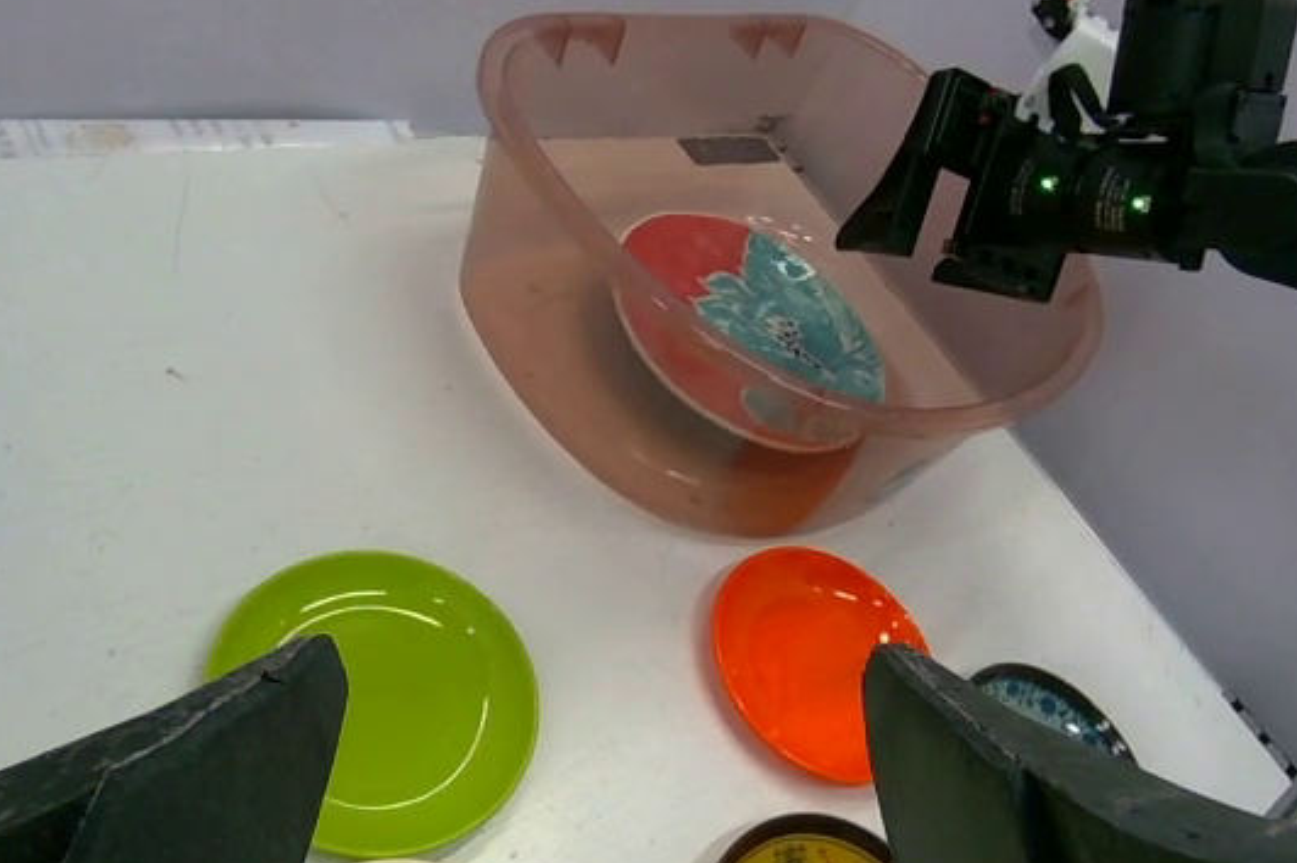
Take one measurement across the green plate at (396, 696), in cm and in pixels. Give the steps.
Actual size ≈ 15.3 cm
Edges: (298, 563), (477, 831)
Size in pixels = sqrt((477 - 298)^2 + (831 - 563)^2) = 322 px
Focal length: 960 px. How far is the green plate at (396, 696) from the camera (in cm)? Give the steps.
Depth = focal length * actual size / size in pixels = 960 * 15.3 / 322 = 45.6 cm
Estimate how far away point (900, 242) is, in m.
0.555
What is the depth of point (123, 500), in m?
0.456
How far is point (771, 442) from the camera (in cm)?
49.7
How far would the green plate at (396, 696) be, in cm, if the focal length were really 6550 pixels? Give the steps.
Depth = focal length * actual size / size in pixels = 6550 * 15.3 / 322 = 311.2 cm
